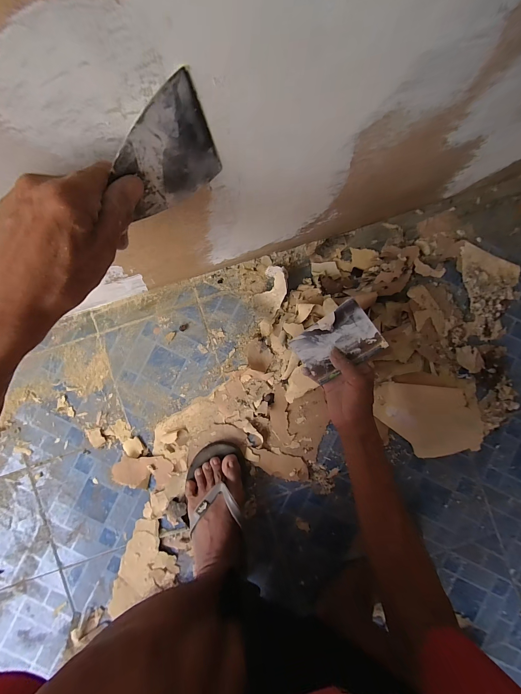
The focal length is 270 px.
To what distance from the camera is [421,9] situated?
7.00 inches

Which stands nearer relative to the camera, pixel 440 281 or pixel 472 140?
pixel 472 140

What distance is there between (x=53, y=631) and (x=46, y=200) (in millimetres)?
761

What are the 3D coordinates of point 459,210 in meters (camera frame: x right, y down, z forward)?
(0.384, -0.264, 0.524)

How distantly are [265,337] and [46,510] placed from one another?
52.8 centimetres

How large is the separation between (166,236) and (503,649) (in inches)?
37.77

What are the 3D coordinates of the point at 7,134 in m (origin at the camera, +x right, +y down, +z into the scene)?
(-0.155, -0.131, 0.167)

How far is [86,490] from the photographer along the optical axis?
0.516 metres

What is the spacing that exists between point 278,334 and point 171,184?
0.320m

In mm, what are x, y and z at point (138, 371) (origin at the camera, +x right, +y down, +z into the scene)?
(-233, 46, 517)

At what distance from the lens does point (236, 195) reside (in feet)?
0.992

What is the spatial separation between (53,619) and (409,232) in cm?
100.2

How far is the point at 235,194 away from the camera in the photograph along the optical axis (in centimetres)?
30.0

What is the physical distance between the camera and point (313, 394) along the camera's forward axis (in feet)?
1.685

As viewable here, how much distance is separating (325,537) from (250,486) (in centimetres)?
17.3

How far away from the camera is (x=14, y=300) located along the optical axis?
0.164m

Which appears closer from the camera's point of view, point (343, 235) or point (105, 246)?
point (105, 246)

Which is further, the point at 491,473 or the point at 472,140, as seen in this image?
the point at 491,473

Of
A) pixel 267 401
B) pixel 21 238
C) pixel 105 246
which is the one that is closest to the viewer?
pixel 21 238

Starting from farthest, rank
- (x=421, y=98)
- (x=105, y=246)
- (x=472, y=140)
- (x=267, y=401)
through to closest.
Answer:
(x=267, y=401) → (x=472, y=140) → (x=421, y=98) → (x=105, y=246)

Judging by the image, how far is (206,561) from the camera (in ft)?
1.461

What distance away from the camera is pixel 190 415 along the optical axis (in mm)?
515

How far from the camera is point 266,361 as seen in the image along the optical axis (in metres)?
0.513
